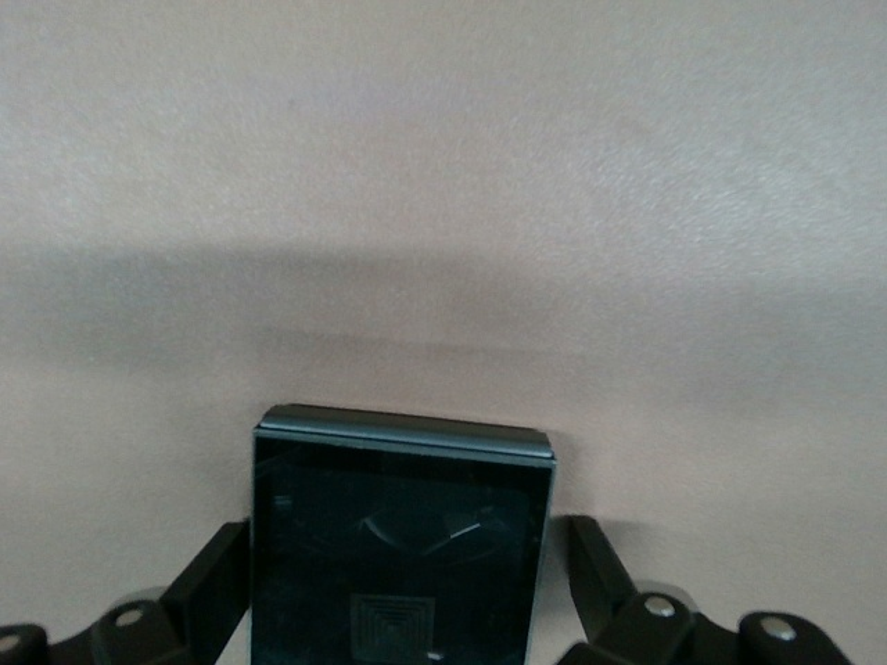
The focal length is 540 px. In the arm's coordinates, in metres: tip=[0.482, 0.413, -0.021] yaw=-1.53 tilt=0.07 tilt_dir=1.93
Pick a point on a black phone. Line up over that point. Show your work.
Black phone: at (398, 546)
Where the gripper would land: (411, 529)
Offset right in the image ≈ 0.001 m
Offset up in the image ≈ 0.013 m (measured parallel to the ground, though from here the point appears below the landing spot)
Image right, in the arm's axes = (cos(yaw), sin(yaw)) = (cos(-1.53), sin(-1.53)) = (0.041, -0.999)
Image up, in the arm's axes = (-sin(yaw), cos(yaw)) = (0.999, 0.041)
Move = offset right × image right + offset up × image up = 0.001 × (0.041, -0.999) + 0.013 × (0.999, 0.041) = (0.013, 0.000) m
Target = tip + move = (0.482, 0.413) + (0.013, 0.000) = (0.495, 0.413) m
Distance to move = √(0.013² + 0.000²) = 0.013 m
Already lined up (within 0.02 m)? 0.013 < 0.02, so yes
